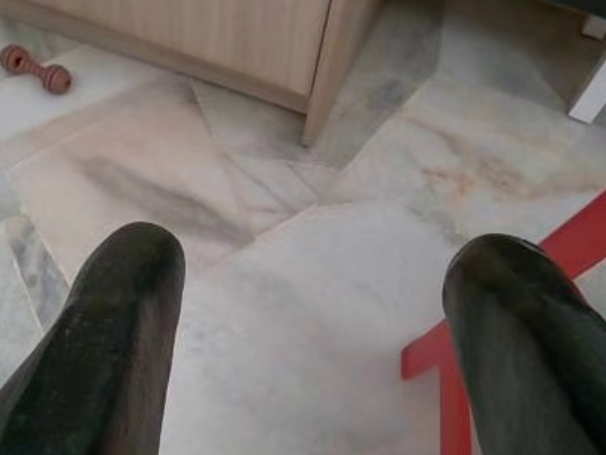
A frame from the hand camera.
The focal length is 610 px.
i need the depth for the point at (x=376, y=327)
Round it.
0.73 m
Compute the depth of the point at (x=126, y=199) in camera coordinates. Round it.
0.78 m
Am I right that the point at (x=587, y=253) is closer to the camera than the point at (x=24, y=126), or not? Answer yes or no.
Yes
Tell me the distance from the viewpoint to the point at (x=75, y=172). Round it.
0.79 m
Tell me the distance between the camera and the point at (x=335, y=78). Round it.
0.85 m
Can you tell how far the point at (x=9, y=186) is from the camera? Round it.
0.76 m
